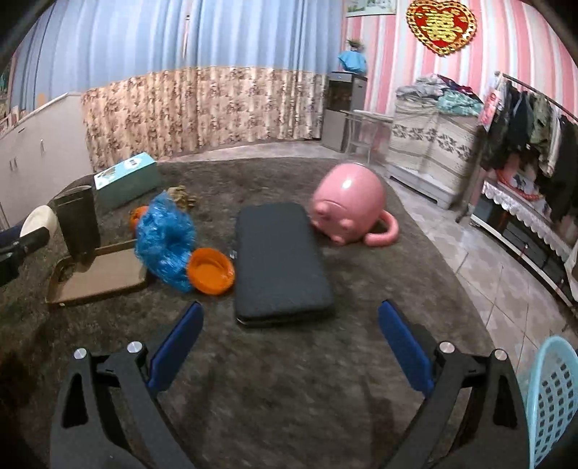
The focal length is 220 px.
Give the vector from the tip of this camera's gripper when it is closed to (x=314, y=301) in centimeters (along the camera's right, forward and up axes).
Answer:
(1.7, 2.9, -1.1)

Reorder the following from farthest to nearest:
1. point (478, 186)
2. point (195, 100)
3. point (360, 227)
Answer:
point (195, 100)
point (478, 186)
point (360, 227)

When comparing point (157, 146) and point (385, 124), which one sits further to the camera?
point (385, 124)

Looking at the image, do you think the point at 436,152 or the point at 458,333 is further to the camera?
the point at 436,152

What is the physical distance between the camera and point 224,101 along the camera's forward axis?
1966 mm

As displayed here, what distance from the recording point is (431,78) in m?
1.29

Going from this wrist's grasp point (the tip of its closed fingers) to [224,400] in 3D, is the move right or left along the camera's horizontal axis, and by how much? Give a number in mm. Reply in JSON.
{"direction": "left", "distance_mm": 42}

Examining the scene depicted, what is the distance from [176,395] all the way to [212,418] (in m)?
0.03

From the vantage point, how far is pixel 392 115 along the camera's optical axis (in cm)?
206.0

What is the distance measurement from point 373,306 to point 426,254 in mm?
115

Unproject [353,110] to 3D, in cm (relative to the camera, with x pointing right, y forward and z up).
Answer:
(74.1, 223.5, 149.0)

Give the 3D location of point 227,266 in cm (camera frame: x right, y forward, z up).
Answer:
(-5.5, 18.7, -2.6)

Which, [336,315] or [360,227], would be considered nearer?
[336,315]

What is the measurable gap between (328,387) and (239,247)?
0.14 m

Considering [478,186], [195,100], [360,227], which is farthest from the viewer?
[195,100]

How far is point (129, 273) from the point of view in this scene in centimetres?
17.8

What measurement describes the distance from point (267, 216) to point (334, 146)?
8.634ft

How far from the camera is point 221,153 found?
2.15 meters

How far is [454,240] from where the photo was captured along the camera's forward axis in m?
1.20

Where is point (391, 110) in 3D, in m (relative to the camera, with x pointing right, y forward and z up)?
(1.154, 2.044, 1.439)

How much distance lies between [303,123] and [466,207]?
2.12 meters

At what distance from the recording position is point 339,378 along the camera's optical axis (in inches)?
4.89

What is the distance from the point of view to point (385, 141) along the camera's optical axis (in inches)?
83.40

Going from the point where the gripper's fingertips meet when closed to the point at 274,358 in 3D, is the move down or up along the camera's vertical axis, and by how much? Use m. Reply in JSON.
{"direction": "down", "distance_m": 0.046}

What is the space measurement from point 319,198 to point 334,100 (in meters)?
2.70

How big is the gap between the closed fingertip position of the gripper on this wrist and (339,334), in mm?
57

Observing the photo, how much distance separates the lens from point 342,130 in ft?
7.80
